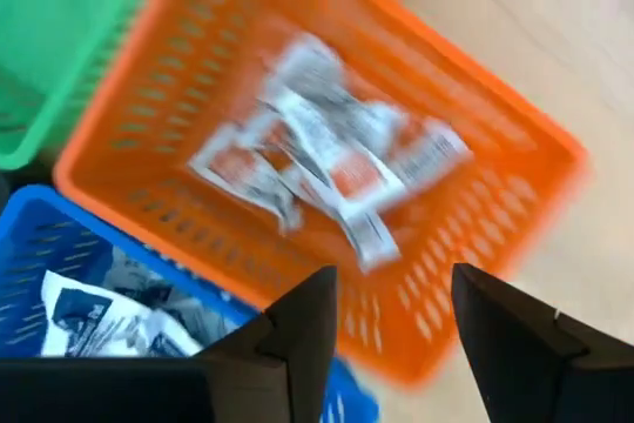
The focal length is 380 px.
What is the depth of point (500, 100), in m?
0.132
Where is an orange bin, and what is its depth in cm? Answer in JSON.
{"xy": [180, 87], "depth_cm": 15.1}
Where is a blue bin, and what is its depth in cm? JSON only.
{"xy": [46, 236], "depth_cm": 14.4}
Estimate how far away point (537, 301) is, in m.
0.078
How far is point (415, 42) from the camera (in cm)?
12.8
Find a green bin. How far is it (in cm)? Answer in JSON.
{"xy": [48, 39], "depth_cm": 16.7}
